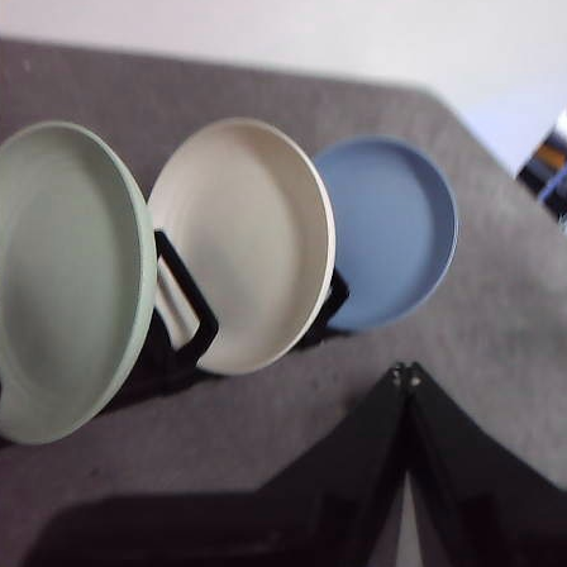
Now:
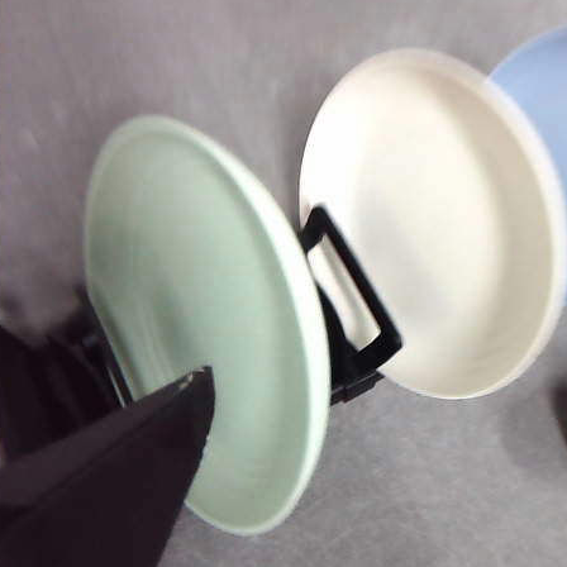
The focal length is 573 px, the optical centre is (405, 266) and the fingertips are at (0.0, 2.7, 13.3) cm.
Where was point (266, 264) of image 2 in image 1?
[115, 224]
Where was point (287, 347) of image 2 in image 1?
[127, 282]
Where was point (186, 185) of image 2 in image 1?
[54, 178]
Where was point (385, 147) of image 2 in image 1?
[214, 191]
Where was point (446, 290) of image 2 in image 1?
[255, 292]
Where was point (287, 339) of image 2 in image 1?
[127, 276]
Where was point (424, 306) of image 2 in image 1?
[239, 309]
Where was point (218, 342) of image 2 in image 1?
[63, 303]
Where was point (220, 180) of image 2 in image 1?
[86, 167]
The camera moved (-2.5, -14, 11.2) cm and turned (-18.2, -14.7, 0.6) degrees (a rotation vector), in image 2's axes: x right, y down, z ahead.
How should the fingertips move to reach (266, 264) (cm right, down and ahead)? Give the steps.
In image 1: (115, 224)
Lens distortion: small
Without the rotation = (115, 224) rotated by (18.2, 14.7, -0.6) degrees = (267, 45)
Shift in y = 45 − 264 = -219 px
Pixels from centre = 45 − 266 = -221 px
Depth = (focal length × move down − pixels from centre × move ahead) / shift = (573 × (-14) − (-221) × 11.2) / (-219) = (-8022 − (-2475.2)) / (-219) = -5546.8 / (-219) = 25.3 cm
Right of the camera = (x − centre x) × depth / focal length = (266 − 405) × 25.3 / 573 = -6.1 cm
Down from the camera = (y − centre y) × depth / focal length = (264 − 266) × 25.3 / 573 = -0.1 cm
Offset = (right, down, depth) − fingertips = (-6.1, -0.1, 25.3) − (0.0, 2.7, 13.3) = (-6.1, -2.8, 12.0) cm
Between the fingers? no
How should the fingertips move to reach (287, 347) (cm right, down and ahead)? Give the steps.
In image 1: (127, 282)
Lens distortion: small
Without the rotation = (127, 282) rotated by (18.2, 14.7, -0.6) degrees = (285, 103)
Shift in y = 103 − 347 = -244 px
Pixels from centre = 103 − 266 = -163 px
Depth = (focal length × move down − pixels from centre × move ahead) / shift = (573 × (-14) − (-163) × 11.2) / (-244) = (-8022 − (-1825.6)) / (-244) = -6196.4 / (-244) = 25.4 cm
Right of the camera = (x − centre x) × depth / focal length = (287 − 405) × 25.4 / 573 = -5.2 cm
Down from the camera = (y − centre y) × depth / focal length = (347 − 266) × 25.4 / 573 = 3.6 cm
Offset = (right, down, depth) − fingertips = (-5.2, 3.6, 25.4) − (0.0, 2.7, 13.3) = (-5.2, 0.9, 12.1) cm
Between the fingers? no
